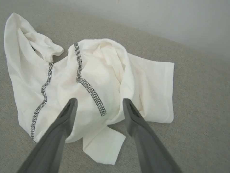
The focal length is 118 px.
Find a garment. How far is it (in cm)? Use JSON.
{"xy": [91, 79], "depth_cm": 17.9}
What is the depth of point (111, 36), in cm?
31.5
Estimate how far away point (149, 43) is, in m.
0.305
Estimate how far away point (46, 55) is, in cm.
26.6
